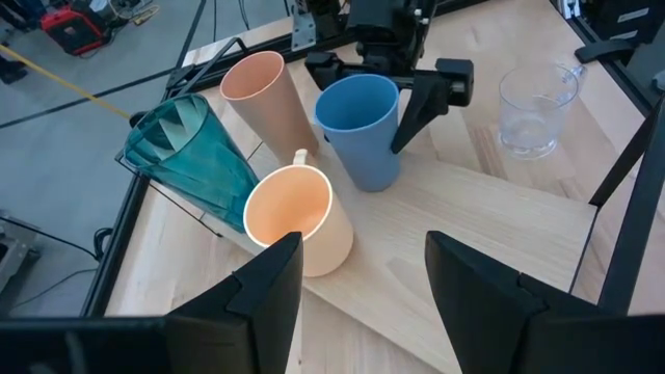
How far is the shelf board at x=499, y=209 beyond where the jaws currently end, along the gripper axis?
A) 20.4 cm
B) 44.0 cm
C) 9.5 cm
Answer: A
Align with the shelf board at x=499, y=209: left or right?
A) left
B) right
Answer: B
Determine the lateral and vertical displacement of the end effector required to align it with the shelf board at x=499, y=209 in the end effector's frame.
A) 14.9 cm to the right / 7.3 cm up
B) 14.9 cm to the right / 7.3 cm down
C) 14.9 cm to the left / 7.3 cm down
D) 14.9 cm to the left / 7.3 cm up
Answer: B
